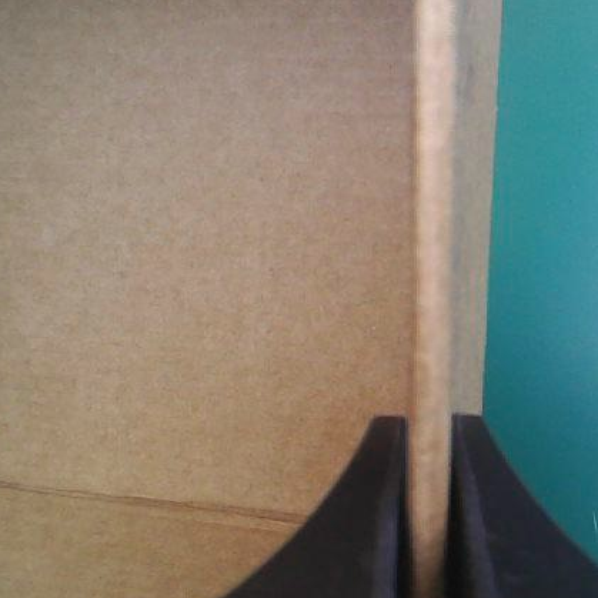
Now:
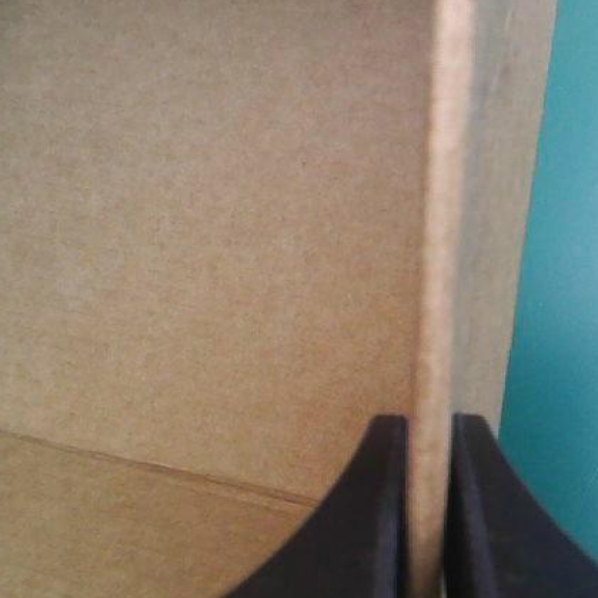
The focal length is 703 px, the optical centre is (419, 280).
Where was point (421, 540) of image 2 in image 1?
moved
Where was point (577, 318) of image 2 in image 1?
out of view
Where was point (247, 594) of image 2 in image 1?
on the gripper
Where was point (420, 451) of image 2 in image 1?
moved
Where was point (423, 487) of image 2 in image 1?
moved
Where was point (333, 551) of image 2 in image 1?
on the gripper
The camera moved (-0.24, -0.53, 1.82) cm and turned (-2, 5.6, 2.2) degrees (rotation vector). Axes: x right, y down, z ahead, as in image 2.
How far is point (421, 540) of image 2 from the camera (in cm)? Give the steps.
Match in image 1: it moved, so can't triangulate
Depth by eye ≈ 9.9 cm
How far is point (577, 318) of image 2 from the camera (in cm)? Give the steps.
Match in image 1: out of view, so can't triangulate
Depth by eye ≈ 36.9 cm
